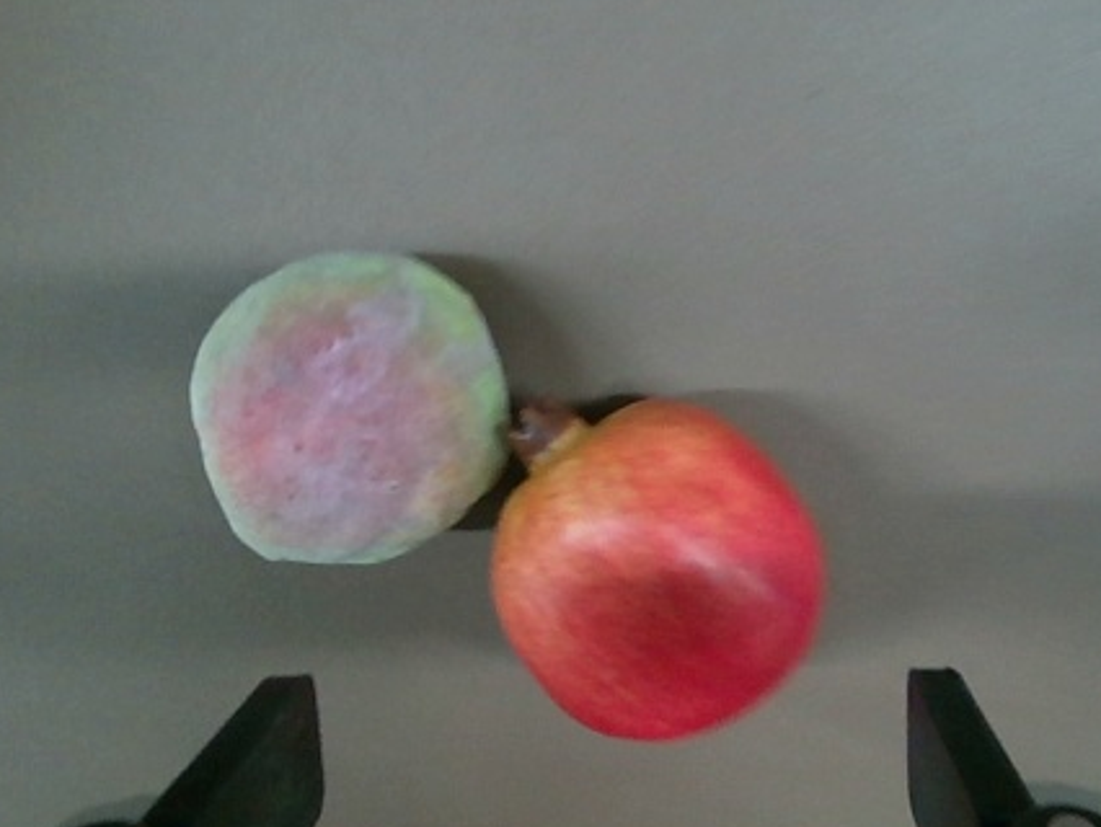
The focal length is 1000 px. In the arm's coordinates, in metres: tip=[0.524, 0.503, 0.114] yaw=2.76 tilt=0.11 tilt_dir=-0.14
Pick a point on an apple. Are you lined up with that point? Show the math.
Apple: at (657, 572)
Going straight down, the gripper lands at: (656, 566)
Offset right in the picture ~ 0.000 m
Offset up in the picture ~ -0.001 m
Picture right, in the arm's axes = (cos(yaw), sin(yaw)) = (cos(2.76), sin(2.76)) = (-0.928, 0.372)
Picture up, in the arm's axes = (-sin(yaw), cos(yaw)) = (-0.372, -0.928)
Move = offset right * picture right + offset up * picture up = 0.000 * (-0.928, 0.372) + (-0.001) * (-0.372, -0.928) = (0.000, 0.001) m
New position = tip + move = (0.524, 0.503) + (0.000, 0.001) = (0.524, 0.504) m
Distance to move = sqrt(0.000**2 + 0.001**2) = 0.001 m
Lined up (within 0.02 m)? 0.001 < 0.02, so yes
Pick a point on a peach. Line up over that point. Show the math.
Peach: at (347, 404)
Going straight down, the gripper lands at: (656, 566)
Offset right in the picture ~ -0.067 m
Offset up in the picture ~ 0.037 m
Picture right, in the arm's axes = (cos(yaw), sin(yaw)) = (cos(2.76), sin(2.76)) = (-0.928, 0.372)
Picture up, in the arm's axes = (-sin(yaw), cos(yaw)) = (-0.372, -0.928)
Move = offset right * picture right + offset up * picture up = -0.067 * (-0.928, 0.372) + 0.037 * (-0.372, -0.928) = (0.048, -0.059) m
New position = tip + move = (0.524, 0.503) + (0.048, -0.059) = (0.572, 0.444) m
Distance to move = sqrt(0.048**2 + (-0.059)**2) = 0.076 m
Lined up before the move (within 0.02 m)? 0.076 >= 0.02, so no
